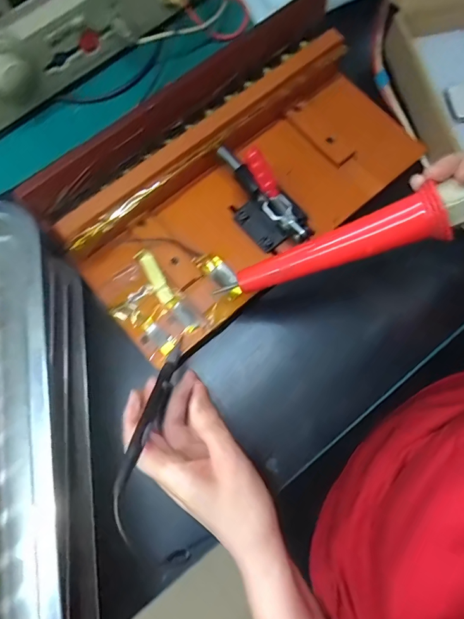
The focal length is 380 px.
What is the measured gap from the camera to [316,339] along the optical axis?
0.39 meters

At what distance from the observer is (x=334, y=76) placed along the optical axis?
37.4cm

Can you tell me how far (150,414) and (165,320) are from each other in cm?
9.9

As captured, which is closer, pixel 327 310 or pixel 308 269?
pixel 308 269

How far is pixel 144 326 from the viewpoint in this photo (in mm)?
337

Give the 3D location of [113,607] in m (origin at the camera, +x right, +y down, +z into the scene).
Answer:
(-0.094, 0.236, 0.300)

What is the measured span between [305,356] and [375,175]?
0.644 feet

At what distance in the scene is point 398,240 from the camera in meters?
0.25

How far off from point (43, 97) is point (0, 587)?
44.2 centimetres

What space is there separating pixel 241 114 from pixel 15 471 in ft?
1.15

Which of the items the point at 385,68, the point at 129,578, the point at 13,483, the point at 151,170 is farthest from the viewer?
the point at 385,68

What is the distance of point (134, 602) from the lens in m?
0.30

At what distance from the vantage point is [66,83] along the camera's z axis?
0.41 metres

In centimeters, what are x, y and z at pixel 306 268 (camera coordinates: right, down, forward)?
(5.5, -3.0, 27.8)

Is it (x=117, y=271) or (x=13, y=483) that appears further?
(x=117, y=271)

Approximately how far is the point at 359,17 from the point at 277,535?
500mm

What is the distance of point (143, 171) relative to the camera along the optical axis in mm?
373

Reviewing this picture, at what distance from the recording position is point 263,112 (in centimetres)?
36.3

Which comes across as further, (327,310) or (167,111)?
(327,310)

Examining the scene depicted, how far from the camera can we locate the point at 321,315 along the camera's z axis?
386mm

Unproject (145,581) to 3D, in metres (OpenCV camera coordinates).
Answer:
(-0.071, 0.225, 0.312)

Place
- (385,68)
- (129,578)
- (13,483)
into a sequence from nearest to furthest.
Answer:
(13,483)
(129,578)
(385,68)

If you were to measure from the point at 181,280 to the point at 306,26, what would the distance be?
0.27 meters
